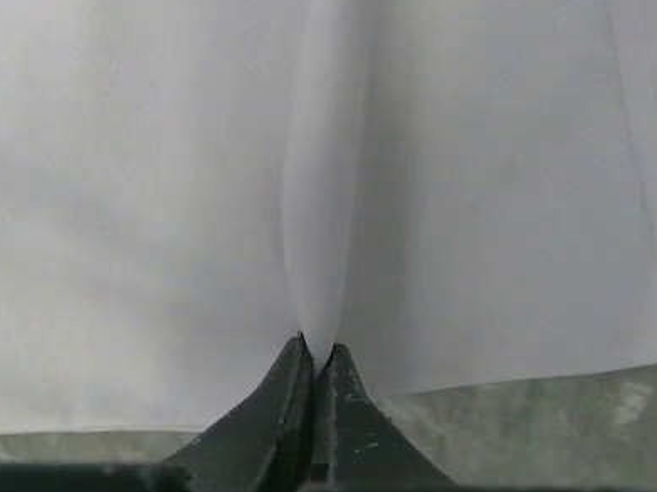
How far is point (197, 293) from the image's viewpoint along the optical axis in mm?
166

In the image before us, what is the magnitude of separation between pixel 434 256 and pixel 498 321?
24mm

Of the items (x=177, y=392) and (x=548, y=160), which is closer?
(x=548, y=160)

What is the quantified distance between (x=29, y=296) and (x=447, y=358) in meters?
0.11

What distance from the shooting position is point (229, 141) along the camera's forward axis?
0.16m

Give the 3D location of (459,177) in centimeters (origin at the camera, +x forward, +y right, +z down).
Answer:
(15.2, 3.0, -1.6)

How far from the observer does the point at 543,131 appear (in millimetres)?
147

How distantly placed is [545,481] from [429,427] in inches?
1.40

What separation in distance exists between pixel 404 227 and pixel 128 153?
0.07m

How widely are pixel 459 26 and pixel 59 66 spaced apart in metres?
0.09

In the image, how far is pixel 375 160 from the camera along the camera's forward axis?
152mm

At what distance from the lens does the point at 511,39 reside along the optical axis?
0.14 metres

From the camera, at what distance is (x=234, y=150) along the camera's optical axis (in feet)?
0.51

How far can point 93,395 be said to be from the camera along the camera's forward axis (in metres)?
0.18

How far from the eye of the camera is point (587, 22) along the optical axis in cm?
14.0

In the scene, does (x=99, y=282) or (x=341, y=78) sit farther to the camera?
(x=99, y=282)

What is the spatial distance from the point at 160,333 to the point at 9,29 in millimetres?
80

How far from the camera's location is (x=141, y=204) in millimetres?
161

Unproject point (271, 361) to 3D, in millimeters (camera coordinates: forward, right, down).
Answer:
(168, -15, 30)

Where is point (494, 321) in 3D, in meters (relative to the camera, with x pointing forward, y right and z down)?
(0.162, 0.041, 0.019)
